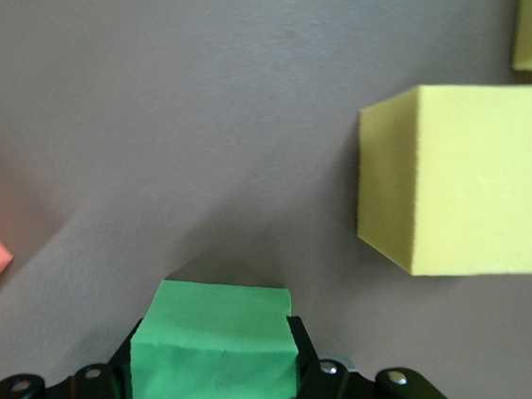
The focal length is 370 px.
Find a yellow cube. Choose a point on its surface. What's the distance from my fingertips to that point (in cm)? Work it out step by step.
Where the fingertips would meet: pixel (219, 333), depth ≈ 16.4 cm
Yellow cube: pixel (455, 179), depth ≈ 11.3 cm
Ahead = object depth - fingertip depth = 11.3 - 16.4 = -5.1 cm
Right of the fingertips ≈ 7.7 cm
Down from the fingertips ≈ -6.6 cm
Distance = sqrt(ahead^2 + right^2 + down^2) = sqrt((-5.1)^2 + 7.7^2 + (-6.6)^2) = 11.4 cm
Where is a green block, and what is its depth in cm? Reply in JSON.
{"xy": [212, 349], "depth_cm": 11.8}
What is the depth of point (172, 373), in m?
0.119
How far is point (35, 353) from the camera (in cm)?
18.2
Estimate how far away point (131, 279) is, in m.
0.178
